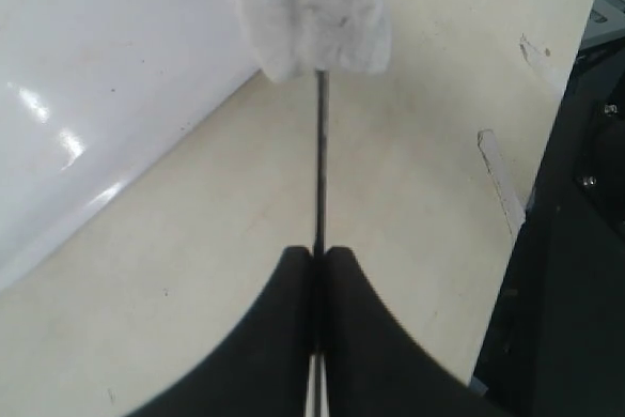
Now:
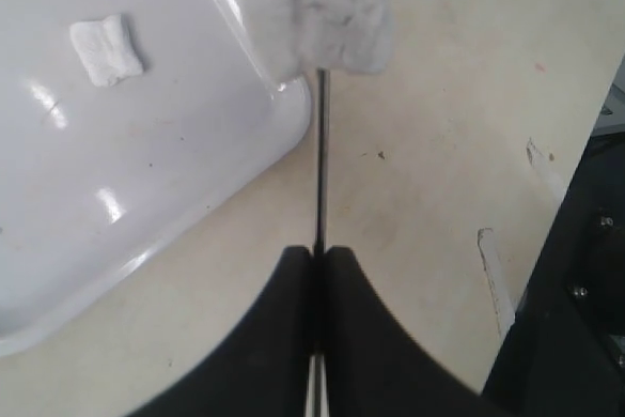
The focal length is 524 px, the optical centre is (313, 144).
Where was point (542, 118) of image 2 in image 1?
[533, 12]
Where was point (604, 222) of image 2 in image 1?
[607, 110]
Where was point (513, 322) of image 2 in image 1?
[523, 221]
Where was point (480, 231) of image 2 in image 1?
[479, 133]
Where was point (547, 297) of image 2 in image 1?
[556, 191]
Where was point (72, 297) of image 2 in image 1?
[45, 234]
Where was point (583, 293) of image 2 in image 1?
[593, 182]
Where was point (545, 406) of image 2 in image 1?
[565, 299]
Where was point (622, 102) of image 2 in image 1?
[615, 6]
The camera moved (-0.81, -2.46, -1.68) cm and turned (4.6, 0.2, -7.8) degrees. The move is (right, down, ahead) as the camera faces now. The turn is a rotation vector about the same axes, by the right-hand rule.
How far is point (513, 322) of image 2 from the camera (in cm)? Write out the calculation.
Same point in image 1: (523, 221)
Lens distortion: small
Without the rotation = (523, 221) rotated by (-4.6, -0.2, 7.8) degrees = (509, 293)
Disparity in y = 293 − 322 = -29 px
Pixels from centre = 293 − 144 = 149 px
Depth = (focal length × move down − pixels from centre × move ahead) / disparity = (524 × (-2.46) − 149 × (-1.68)) / (-29) = (-1289.04 − (-250.32)) / (-29) = -1038.72 / (-29) = 35.8 cm
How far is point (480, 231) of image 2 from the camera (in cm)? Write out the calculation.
Same point in image 1: (479, 133)
Lens distortion: small
Without the rotation = (479, 133) rotated by (-4.6, -0.2, 7.8) degrees = (475, 198)
Disparity in y = 198 − 231 = -33 px
Pixels from centre = 198 − 144 = 54 px
Depth = (focal length × move down − pixels from centre × move ahead) / disparity = (524 × (-2.46) − 54 × (-1.68)) / (-33) = (-1289.04 − (-90.72)) / (-33) = -1198.32 / (-33) = 36.3 cm
